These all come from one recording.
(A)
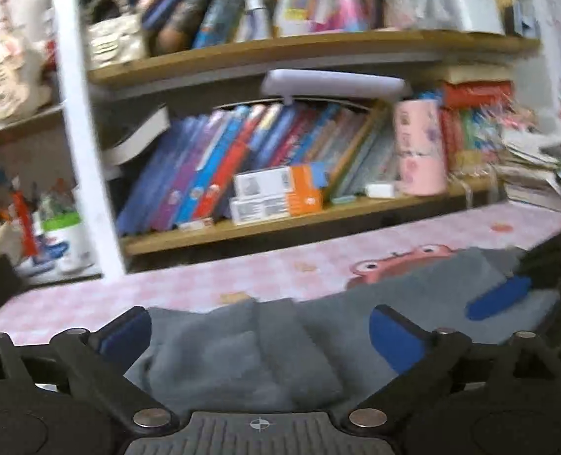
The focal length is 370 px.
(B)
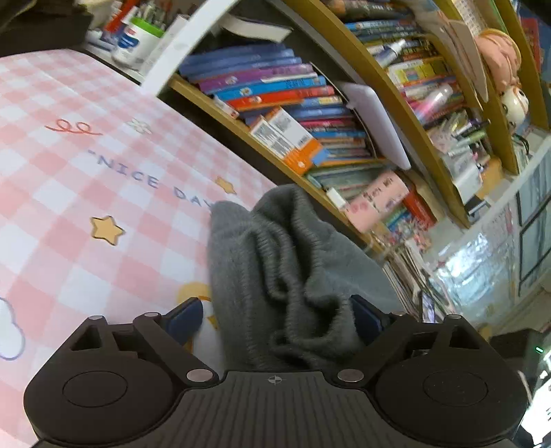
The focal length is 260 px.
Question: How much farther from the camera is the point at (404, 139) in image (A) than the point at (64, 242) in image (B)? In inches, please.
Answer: 19.0 in.

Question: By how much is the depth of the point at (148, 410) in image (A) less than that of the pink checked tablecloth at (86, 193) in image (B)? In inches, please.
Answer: 3.4 in.

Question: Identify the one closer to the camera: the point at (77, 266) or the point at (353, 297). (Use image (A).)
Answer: The point at (353, 297).

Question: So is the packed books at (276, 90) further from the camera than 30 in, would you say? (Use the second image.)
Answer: No.

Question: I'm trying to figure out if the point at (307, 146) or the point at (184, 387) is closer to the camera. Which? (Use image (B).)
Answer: The point at (184, 387).

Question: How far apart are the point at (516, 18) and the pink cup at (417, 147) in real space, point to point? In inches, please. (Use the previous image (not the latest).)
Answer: Approximately 15.5 in.

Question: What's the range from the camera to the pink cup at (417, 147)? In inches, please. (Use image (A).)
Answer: Approximately 22.8 in.

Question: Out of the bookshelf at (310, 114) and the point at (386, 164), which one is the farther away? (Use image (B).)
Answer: The point at (386, 164).

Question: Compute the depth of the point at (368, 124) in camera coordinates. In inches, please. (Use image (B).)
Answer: Approximately 20.0 in.

